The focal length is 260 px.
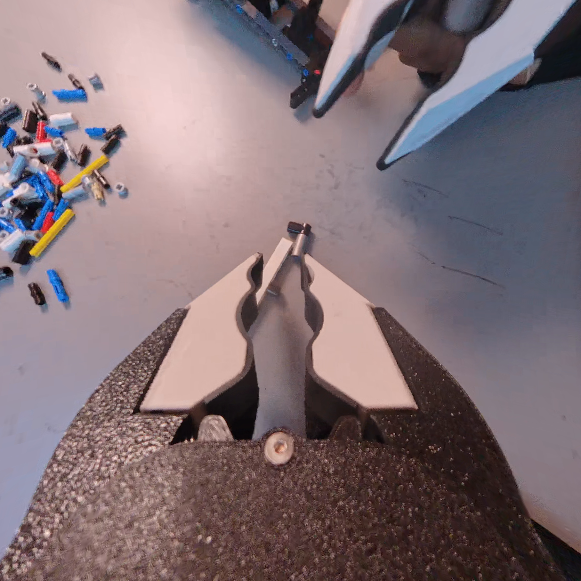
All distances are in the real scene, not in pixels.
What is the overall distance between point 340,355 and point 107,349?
0.535ft

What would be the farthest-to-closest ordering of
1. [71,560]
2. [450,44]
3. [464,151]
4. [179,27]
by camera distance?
[179,27] > [464,151] > [450,44] > [71,560]

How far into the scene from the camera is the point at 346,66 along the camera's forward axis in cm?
10.8

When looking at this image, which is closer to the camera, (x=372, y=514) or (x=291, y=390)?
(x=372, y=514)

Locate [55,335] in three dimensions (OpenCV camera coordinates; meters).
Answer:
(-0.156, 0.030, 0.170)

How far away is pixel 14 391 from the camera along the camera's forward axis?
0.164 metres

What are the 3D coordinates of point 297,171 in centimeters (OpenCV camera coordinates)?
(0.5, -9.0, 19.0)

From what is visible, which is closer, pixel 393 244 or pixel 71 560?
pixel 71 560

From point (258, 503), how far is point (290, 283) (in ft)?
0.447

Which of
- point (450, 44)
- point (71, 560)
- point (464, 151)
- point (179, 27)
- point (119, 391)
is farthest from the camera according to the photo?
point (179, 27)

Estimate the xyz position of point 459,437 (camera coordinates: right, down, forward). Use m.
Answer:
(0.038, 0.033, 0.059)

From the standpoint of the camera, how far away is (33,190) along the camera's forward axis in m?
0.183

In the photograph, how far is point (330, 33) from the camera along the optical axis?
0.200m

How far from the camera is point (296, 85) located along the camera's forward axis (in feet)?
0.669

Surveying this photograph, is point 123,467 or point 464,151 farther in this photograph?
point 464,151

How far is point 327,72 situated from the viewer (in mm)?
114

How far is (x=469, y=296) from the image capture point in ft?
0.563

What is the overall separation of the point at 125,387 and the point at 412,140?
0.460 feet

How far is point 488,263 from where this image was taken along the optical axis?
0.176 meters

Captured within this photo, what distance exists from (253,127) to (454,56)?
0.137m

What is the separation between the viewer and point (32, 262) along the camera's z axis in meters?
0.179

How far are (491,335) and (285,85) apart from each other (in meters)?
0.238

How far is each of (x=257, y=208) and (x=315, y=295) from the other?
0.354 ft
